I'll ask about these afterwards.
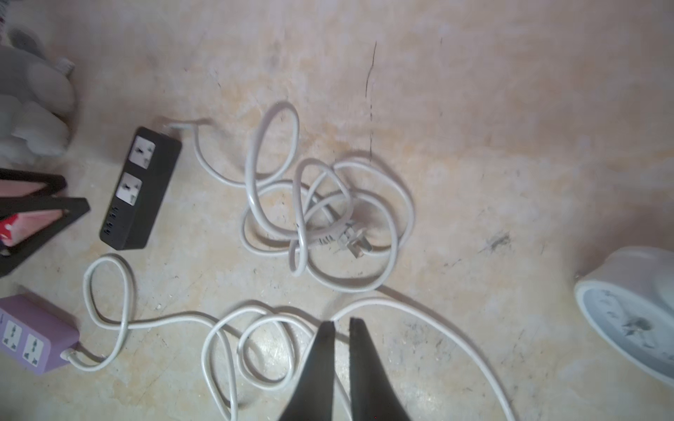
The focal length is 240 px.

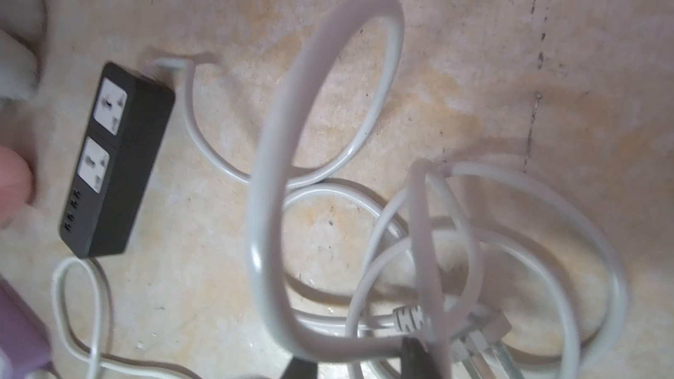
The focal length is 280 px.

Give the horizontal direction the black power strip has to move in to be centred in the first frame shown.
right

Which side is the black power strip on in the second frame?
left

